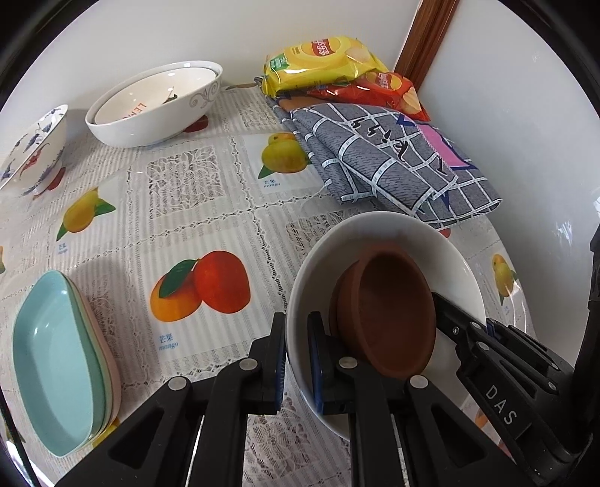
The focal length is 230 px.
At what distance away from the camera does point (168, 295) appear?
0.162 m

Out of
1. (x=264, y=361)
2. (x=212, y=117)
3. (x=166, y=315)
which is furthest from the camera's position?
(x=212, y=117)

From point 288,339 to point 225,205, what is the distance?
0.154m

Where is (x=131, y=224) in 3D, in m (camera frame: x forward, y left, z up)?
(0.180, 0.159, 0.035)

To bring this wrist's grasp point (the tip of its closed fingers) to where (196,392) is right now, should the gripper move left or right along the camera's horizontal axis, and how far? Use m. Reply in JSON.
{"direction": "left", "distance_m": 0.034}

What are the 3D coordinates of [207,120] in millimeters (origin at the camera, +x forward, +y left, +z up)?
(260, 123, 195)

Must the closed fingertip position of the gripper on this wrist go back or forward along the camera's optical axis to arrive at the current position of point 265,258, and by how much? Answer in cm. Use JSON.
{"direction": "forward", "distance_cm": 5.9}

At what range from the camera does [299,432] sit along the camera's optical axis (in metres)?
0.136

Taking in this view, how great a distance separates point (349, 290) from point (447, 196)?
0.794 ft

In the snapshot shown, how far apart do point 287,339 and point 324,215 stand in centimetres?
14.9

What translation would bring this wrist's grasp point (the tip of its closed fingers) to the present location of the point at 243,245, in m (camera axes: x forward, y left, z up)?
(0.060, 0.044, 0.048)

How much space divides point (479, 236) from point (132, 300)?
0.412 metres

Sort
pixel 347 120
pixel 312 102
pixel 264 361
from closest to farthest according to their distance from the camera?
1. pixel 264 361
2. pixel 347 120
3. pixel 312 102

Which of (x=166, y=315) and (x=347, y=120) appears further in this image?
(x=347, y=120)

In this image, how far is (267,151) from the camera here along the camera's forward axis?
0.237m

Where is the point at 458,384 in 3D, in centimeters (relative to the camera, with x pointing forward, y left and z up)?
(9.5, -9.5, -7.3)

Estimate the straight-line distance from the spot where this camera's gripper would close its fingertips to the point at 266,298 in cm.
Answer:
5.1

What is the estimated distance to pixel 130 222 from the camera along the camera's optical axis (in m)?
0.181

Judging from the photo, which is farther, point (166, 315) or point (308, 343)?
point (166, 315)

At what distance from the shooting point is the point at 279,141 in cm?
24.3

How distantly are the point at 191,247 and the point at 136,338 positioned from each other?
9.1 centimetres

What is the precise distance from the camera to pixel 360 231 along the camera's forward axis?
120 mm

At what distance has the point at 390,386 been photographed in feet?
0.223

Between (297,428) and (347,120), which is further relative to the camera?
(347,120)

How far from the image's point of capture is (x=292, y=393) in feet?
0.488

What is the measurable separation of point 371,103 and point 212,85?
0.789ft

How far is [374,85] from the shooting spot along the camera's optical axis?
27.4 cm
